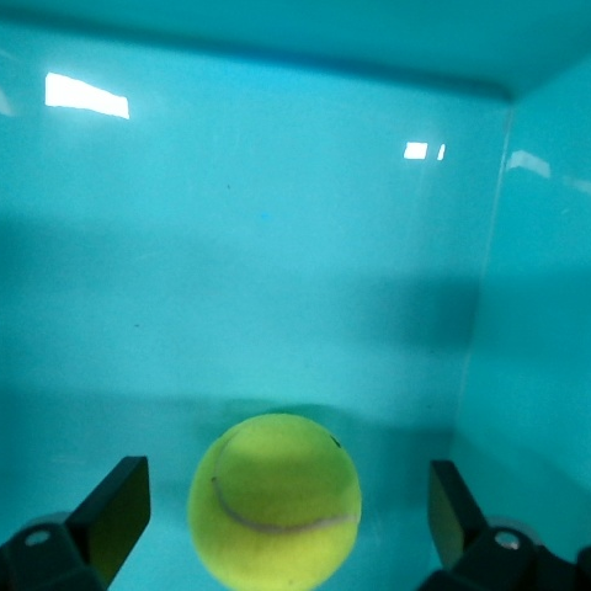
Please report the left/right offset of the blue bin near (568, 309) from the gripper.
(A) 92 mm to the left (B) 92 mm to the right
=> B
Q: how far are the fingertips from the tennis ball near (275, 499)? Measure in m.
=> 0.011 m.
